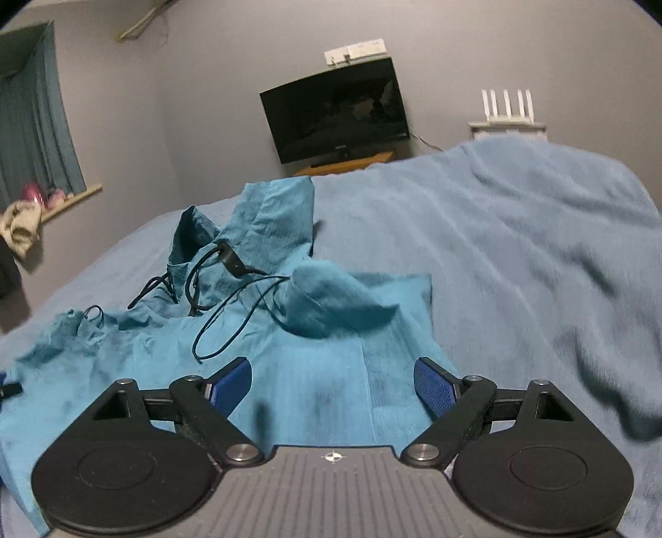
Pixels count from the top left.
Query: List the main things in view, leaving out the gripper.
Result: jacket, blanket, television, curtain, shelf
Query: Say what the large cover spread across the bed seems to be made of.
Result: soft, plush fabric
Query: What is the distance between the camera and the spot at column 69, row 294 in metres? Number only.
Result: 0.63
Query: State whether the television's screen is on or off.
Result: off
